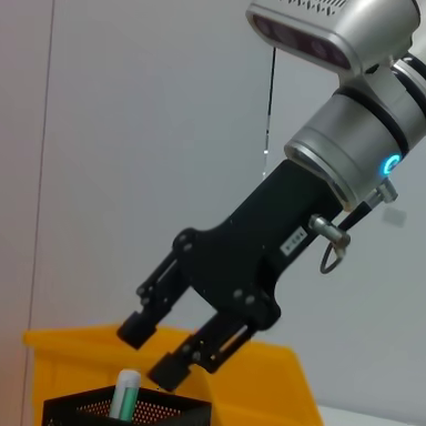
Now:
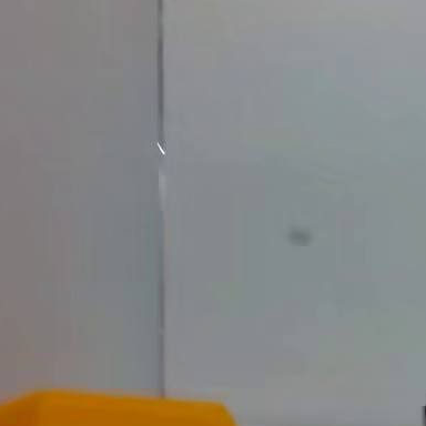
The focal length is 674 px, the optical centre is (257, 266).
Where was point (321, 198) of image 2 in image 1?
[421, 186]
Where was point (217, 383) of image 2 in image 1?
[302, 360]
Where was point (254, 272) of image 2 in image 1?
[348, 255]
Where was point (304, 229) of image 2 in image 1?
[401, 216]
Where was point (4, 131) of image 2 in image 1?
[129, 93]
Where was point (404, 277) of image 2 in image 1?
out of view
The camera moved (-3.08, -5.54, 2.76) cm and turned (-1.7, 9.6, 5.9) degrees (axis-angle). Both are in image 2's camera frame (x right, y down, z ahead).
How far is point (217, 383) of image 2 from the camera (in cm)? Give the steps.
In image 1: (302, 360)
Lens distortion: small
Corrected for the turn = (302, 360) rotated by (1.7, -9.6, -5.9) degrees = (197, 341)
Parallax in y = 341 − 383 = -42 px
Pixels from centre = 341 − 266 = 75 px
Depth = (focal length × move down − pixels from centre × move ahead) / parallax = (674 × (-5.54) − 75 × 2.76) / (-42) = (-3733.96 − 207) / (-42) = -3940.96 / (-42) = 93.8 cm
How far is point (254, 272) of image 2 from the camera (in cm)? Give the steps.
In image 1: (348, 255)
Lens distortion: small
Corrected for the turn = (348, 255) rotated by (1.7, -9.6, -5.9) degrees = (232, 232)
Parallax in y = 232 − 272 = -40 px
Pixels from centre = 232 − 266 = -34 px
Depth = (focal length × move down − pixels from centre × move ahead) / parallax = (674 × (-5.54) − (-34) × 2.76) / (-40) = (-3733.96 − (-93.84)) / (-40) = -3640.12 / (-40) = 91.0 cm
